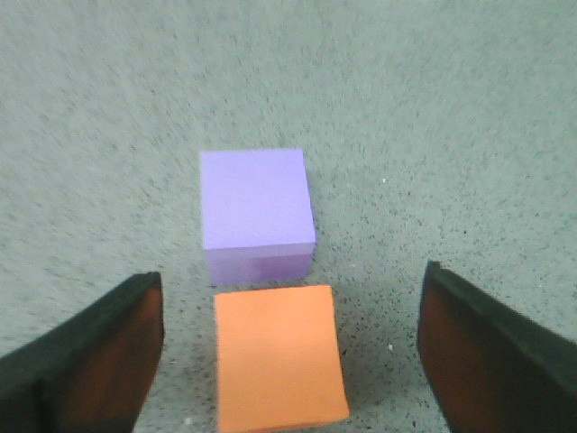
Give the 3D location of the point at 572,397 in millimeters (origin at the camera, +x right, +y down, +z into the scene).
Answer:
(40, 28, 63)

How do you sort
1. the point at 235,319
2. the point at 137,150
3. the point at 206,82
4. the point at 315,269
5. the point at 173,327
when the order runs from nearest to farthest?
the point at 235,319
the point at 173,327
the point at 315,269
the point at 137,150
the point at 206,82

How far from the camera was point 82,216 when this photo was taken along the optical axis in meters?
0.30

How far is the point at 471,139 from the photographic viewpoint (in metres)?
0.36

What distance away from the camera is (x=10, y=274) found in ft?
0.90

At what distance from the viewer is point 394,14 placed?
423 mm

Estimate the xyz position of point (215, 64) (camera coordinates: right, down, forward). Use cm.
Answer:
(-6.3, -11.1, 37.4)

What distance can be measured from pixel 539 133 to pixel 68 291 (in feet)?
1.21

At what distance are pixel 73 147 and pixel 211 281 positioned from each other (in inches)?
5.85

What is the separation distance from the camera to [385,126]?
0.36 m

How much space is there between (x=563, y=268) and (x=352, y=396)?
0.568 feet

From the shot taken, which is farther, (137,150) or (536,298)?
(137,150)

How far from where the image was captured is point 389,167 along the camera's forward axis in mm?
337

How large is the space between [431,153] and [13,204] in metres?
0.30

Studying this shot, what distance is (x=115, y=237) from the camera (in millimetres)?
292

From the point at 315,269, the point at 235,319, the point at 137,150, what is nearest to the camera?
the point at 235,319

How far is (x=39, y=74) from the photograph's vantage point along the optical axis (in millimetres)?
355

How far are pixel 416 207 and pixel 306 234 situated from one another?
0.12m

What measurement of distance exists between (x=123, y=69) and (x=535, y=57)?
36.4 cm

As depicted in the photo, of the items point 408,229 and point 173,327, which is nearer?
point 173,327

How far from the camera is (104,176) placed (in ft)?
1.03

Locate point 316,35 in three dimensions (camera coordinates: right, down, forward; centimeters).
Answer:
(2.5, -14.5, 40.1)

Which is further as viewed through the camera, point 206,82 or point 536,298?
point 206,82
